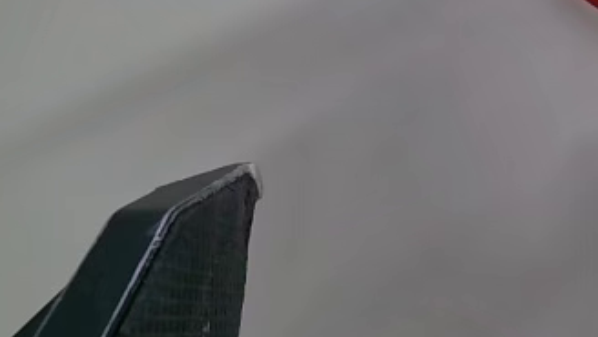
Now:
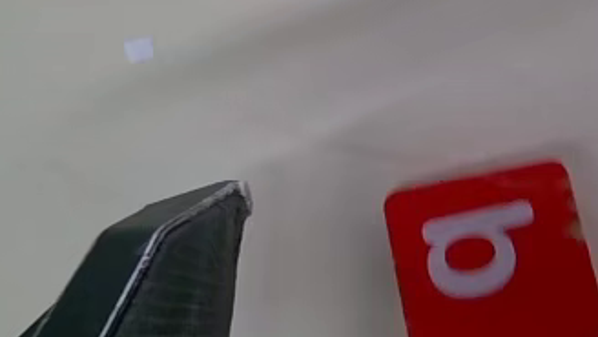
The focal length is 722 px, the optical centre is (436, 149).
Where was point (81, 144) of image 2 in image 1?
out of view
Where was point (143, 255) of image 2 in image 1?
on the gripper
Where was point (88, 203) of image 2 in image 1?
out of view
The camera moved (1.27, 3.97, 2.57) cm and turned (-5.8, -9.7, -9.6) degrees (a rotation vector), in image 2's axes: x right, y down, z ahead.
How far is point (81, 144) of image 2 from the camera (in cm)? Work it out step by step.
In image 1: out of view, so can't triangulate
Depth by eye ≈ 12.7 cm
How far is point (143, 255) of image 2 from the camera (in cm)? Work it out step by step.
In image 1: it moves with the camera, so can't triangulate
Depth by eye ≈ 7.0 cm
